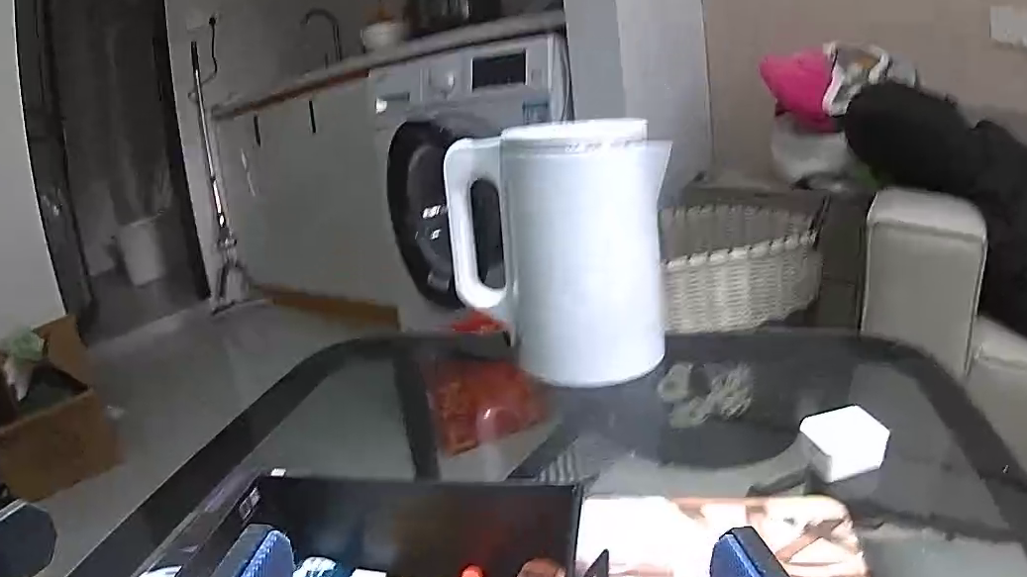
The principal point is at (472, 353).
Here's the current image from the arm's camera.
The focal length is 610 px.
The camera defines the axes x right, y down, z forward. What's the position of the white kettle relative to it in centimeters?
(6.3, -15.0, 46.6)
